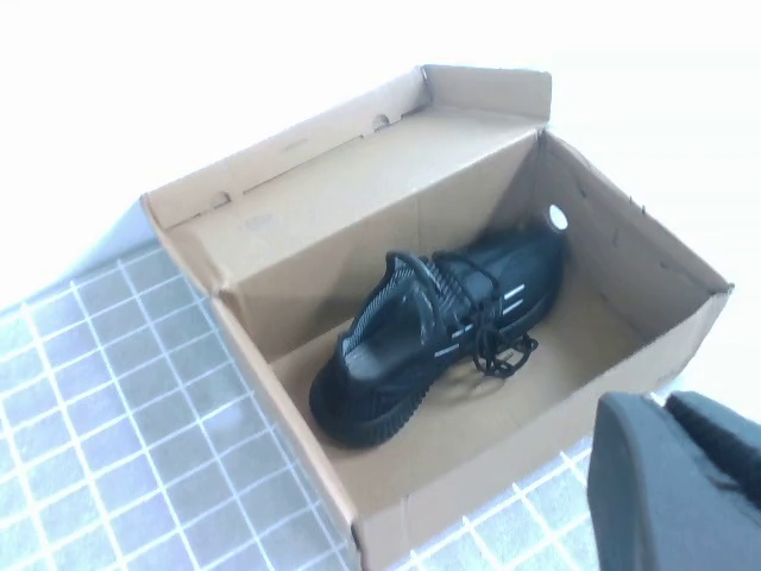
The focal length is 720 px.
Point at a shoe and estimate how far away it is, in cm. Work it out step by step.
Pixel: (471, 302)
Edges: (312, 385), (561, 256)
Span in pixels = √((561 − 312)² + (385 − 256)²) = 280 px
Physical span ≈ 25.0 cm
Distance from the camera = focal length × physical span / span in pixels = 720 × 25.0 / 280 = 64.3 cm
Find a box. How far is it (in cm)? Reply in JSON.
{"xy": [283, 228], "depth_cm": 60.1}
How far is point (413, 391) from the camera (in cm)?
57.6
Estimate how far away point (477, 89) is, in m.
0.68
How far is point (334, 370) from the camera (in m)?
0.56
